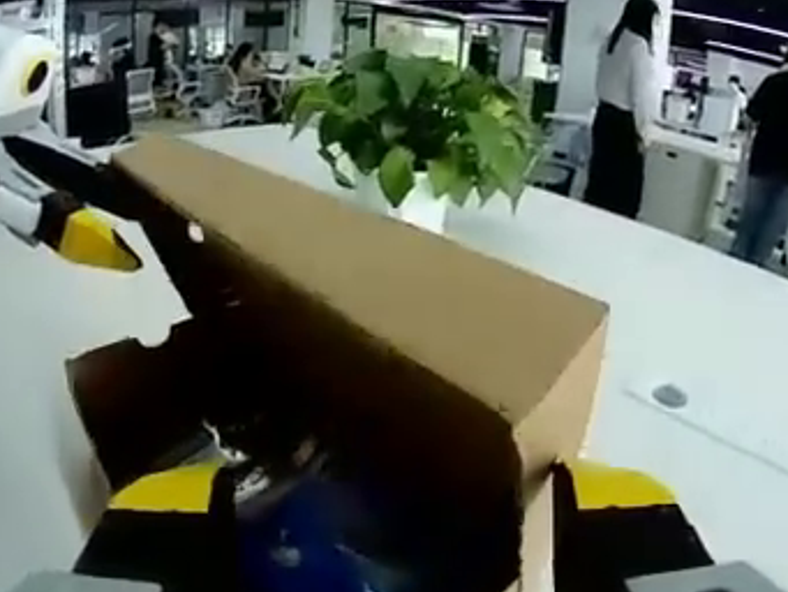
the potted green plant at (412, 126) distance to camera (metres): 0.629
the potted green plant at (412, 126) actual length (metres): 0.394
